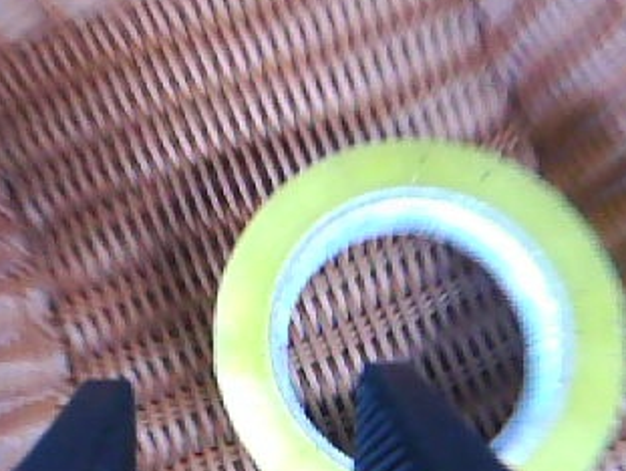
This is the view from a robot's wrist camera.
<question>How far is it from the spot at (542, 214) over to the spot at (375, 101)? I need it in millimetres. Digits only.</question>
<answer>70</answer>
<question>Checking: how far is the spot at (542, 214) from my camera right now? I need it in millimetres. Digits only.</question>
<answer>295</answer>
<question>Let me check the distance from the spot at (129, 178) to the spot at (139, 200). I need it in millimetres. Digits only.</question>
<answer>8</answer>
<question>How much is the distance from the spot at (524, 236) to the spot at (594, 415)? I need it in millimetres. Digits only.</question>
<answer>54</answer>
<question>Let me know the depth of the spot at (594, 415). I need it in millimetres. Digits only.</question>
<answer>285</answer>
<question>Let me know the depth of the spot at (524, 236). I need it in millimetres. Digits only.</question>
<answer>293</answer>
<question>For this image, determine the depth of the spot at (375, 101). I need it in millimetres. Digits only.</question>
<answer>330</answer>
